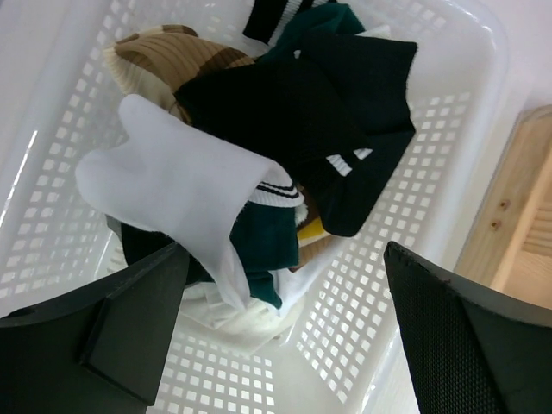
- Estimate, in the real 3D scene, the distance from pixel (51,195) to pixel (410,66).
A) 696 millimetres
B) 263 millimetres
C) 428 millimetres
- B) 263 millimetres
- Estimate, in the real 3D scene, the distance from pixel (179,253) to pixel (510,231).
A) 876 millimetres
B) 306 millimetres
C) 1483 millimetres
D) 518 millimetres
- B) 306 millimetres
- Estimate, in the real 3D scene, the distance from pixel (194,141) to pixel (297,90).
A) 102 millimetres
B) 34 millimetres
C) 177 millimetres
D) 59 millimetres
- A) 102 millimetres
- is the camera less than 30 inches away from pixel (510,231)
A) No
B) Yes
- B) Yes
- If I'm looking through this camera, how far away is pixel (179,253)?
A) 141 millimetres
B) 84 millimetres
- A) 141 millimetres
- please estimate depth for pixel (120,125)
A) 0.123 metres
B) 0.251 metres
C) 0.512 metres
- B) 0.251 metres
